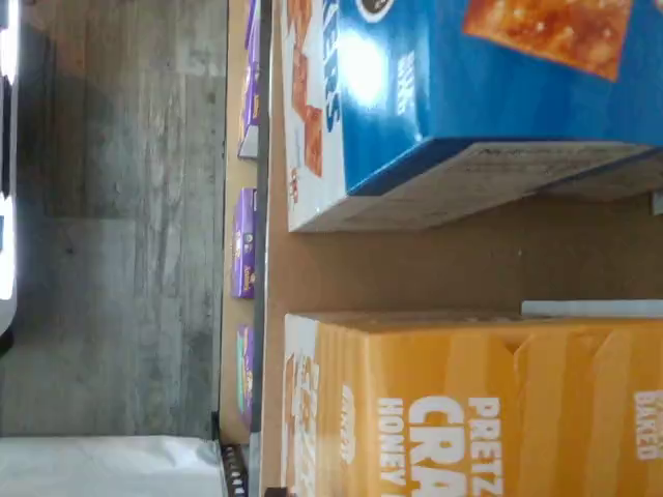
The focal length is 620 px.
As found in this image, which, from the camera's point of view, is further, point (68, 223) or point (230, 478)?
point (68, 223)

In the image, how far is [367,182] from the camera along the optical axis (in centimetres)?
18.2

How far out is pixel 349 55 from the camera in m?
0.197

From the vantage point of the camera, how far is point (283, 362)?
32.8 cm

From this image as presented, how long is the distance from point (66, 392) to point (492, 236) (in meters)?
0.822

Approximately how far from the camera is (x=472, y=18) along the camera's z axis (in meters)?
0.129

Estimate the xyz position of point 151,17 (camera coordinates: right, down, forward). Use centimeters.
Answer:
(-31.0, -39.9, 103.6)

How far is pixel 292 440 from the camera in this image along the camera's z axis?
0.930ft

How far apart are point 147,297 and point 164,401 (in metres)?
0.167

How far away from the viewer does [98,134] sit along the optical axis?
1003 mm

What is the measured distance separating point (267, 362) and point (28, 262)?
779mm

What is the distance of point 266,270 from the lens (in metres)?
0.334

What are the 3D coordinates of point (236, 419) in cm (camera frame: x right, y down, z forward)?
(-15.8, 24.4, 95.6)

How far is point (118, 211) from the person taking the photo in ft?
3.288

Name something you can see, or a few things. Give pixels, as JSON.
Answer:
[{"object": "yellow carton", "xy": [477, 408]}]

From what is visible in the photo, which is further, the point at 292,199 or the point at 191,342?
the point at 191,342

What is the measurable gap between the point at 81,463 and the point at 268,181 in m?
0.740

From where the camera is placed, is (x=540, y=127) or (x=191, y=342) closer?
(x=540, y=127)
